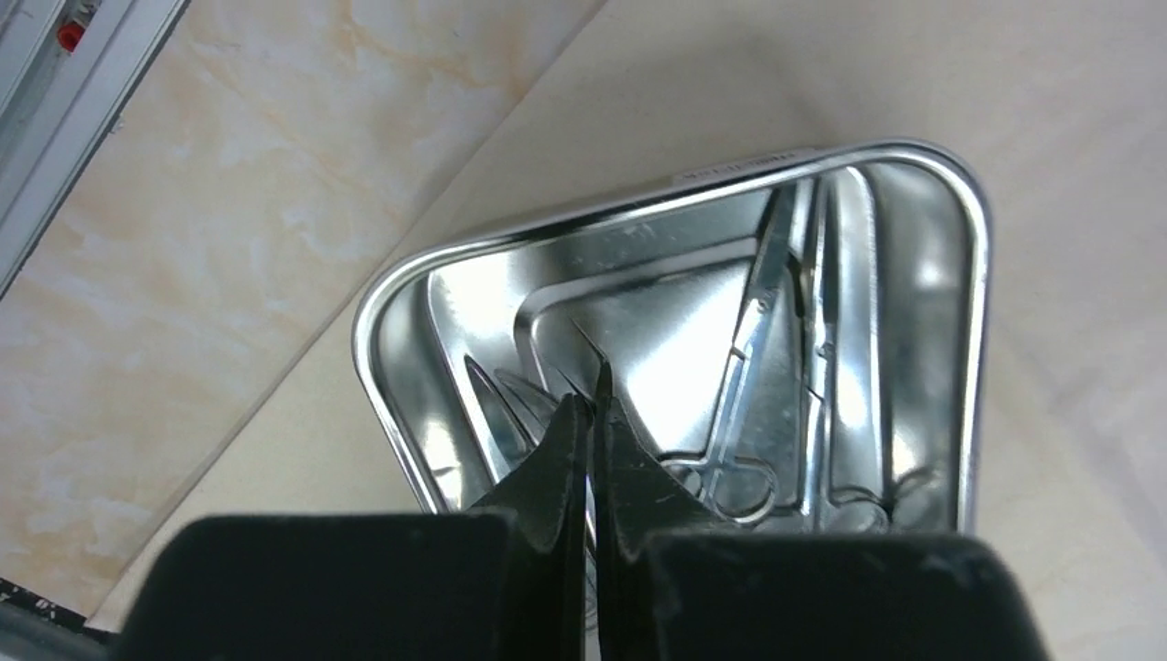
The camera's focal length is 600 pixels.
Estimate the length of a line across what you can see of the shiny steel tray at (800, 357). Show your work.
Real size ≈ 16.3 cm
Edge pixels: (354, 336), (980, 336)
Size in the image = 980 − 354 = 626 px
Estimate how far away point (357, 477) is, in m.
0.216
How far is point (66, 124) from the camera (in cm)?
16.5
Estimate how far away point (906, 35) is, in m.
0.164
